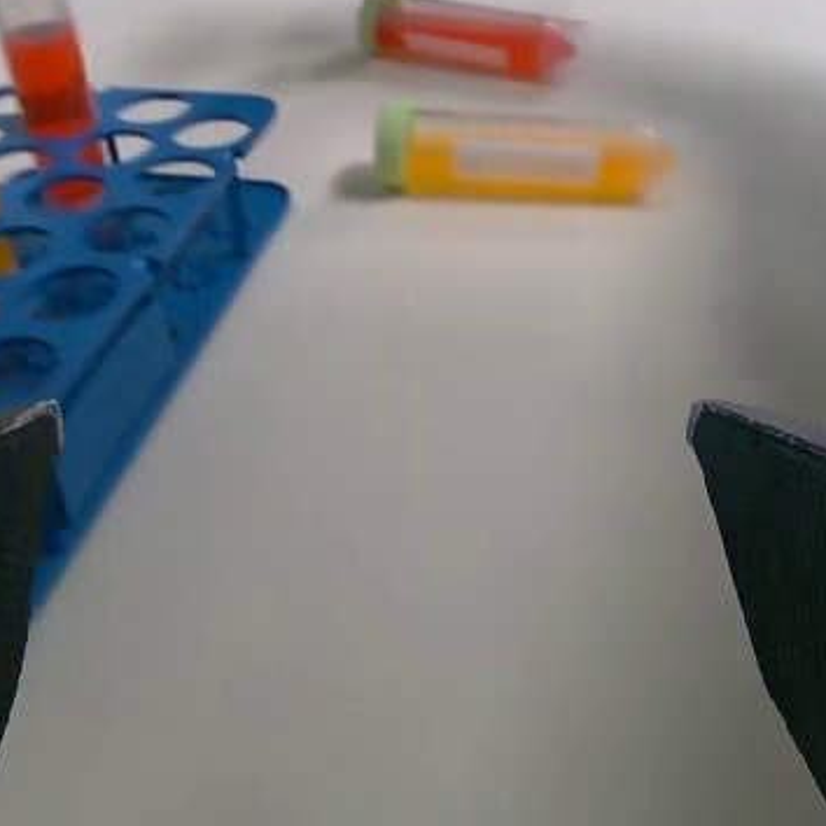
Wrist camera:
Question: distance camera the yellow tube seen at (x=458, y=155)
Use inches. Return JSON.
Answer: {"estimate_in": 14.1}

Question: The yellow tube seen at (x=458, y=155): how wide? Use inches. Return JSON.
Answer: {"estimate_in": 1.2}

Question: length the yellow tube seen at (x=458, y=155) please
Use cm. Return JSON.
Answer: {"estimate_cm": 10.8}

